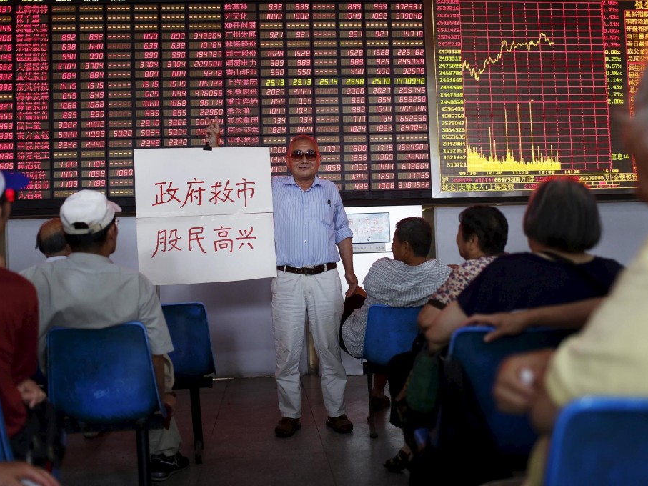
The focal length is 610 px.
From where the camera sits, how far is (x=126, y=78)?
4163mm

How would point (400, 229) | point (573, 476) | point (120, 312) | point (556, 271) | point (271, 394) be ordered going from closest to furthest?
point (573, 476)
point (556, 271)
point (120, 312)
point (400, 229)
point (271, 394)

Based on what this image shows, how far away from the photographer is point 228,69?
4230 millimetres

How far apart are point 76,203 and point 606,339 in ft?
6.24

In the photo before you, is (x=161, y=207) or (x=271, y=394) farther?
(x=271, y=394)

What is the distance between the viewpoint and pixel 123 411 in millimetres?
2048

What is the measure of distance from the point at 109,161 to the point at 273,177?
123 cm

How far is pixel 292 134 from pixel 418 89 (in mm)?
959

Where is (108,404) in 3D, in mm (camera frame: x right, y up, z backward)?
(-728, -544, -2040)

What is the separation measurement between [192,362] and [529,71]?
3.17 m

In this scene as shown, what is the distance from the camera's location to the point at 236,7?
13.9 ft

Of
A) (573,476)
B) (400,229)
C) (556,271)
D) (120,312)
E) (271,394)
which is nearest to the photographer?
(573,476)

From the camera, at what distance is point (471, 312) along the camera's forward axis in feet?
5.49

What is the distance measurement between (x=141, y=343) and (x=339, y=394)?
5.46 ft

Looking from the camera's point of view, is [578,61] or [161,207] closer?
[161,207]

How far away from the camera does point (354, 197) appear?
168 inches

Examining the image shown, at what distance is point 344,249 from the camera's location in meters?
3.75

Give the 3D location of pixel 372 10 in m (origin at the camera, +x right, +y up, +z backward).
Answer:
(0.35, 1.66, -4.33)

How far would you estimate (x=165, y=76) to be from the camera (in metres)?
4.18

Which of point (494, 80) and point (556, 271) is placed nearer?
point (556, 271)

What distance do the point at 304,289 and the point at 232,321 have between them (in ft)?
4.52

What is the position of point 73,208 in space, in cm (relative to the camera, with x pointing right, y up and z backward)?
(-89, 12, -214)

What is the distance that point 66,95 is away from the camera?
13.5 feet
